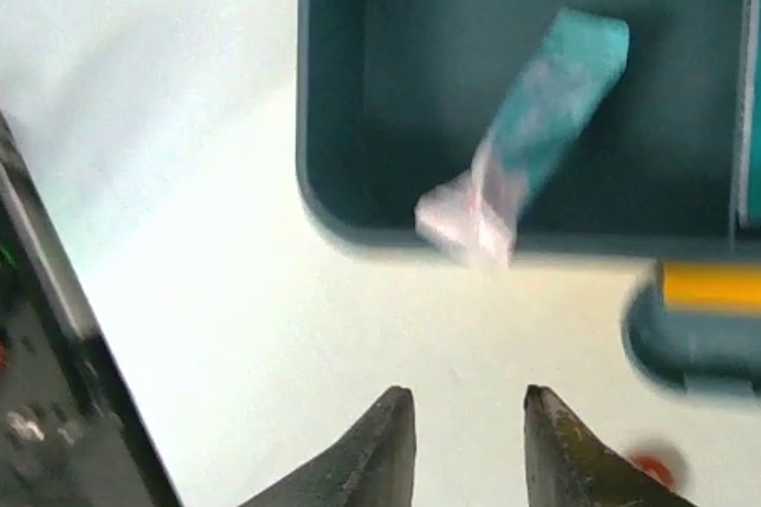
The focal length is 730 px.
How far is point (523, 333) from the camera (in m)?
0.304
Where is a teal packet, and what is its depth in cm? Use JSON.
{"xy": [467, 212], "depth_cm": 16.8}
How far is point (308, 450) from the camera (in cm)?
34.6
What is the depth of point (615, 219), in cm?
18.1
